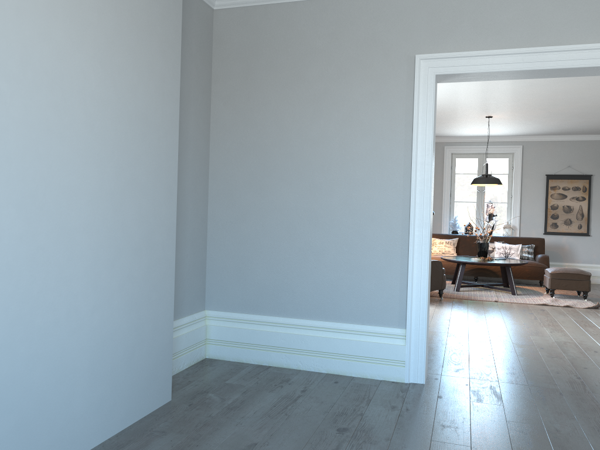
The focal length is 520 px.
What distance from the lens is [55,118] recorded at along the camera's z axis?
6.94ft

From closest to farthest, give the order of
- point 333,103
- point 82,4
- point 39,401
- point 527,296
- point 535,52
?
point 39,401, point 82,4, point 535,52, point 333,103, point 527,296

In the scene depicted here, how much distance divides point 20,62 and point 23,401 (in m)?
1.29

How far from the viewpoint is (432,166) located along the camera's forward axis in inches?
136

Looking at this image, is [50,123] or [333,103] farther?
[333,103]

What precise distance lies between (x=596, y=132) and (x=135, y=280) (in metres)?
9.24

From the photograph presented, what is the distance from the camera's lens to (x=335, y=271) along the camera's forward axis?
3682 millimetres

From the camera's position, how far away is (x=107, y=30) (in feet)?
7.88

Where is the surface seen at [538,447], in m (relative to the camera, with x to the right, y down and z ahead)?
(1.17, 1.11, 2.55)

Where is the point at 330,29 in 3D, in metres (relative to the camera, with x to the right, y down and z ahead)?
(0.22, -1.36, 3.69)

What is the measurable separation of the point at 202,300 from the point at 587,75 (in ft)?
10.1

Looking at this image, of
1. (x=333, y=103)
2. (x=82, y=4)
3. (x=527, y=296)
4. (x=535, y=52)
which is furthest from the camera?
(x=527, y=296)

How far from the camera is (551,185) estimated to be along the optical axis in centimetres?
978

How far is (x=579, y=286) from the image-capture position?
7.34 m

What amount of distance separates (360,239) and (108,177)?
1805 mm

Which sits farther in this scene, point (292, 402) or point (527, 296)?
point (527, 296)

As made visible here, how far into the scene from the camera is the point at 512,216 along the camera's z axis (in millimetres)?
10015

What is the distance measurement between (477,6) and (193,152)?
84.8 inches

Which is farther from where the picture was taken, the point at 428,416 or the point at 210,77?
the point at 210,77

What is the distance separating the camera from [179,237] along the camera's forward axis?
360 cm

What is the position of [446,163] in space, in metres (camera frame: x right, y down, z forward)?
(2.93, -1.17, 10.38)

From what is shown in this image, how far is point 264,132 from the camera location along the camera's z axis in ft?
12.6

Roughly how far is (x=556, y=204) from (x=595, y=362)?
20.6ft
